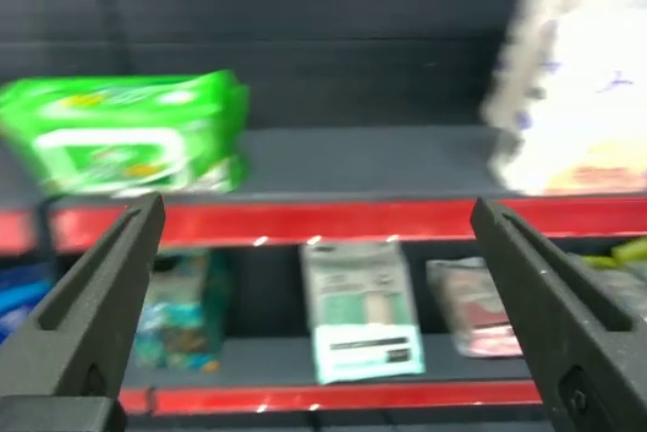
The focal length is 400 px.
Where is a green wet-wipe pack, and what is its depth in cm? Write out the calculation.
Position in the image: (118, 136)
Opposite edges: (115, 77), (120, 196)
Apparent size = sqrt((120 - 115)^2 + (196 - 77)^2) = 119 px
Physical size: about 10.7 cm
Depth = focal length * physical size / apparent size = 400 * 10.7 / 119 = 36.0 cm
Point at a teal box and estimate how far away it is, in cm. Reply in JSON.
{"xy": [177, 342], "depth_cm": 60.3}
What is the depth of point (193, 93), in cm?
33.8
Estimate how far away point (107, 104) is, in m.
0.33
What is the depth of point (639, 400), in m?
0.07
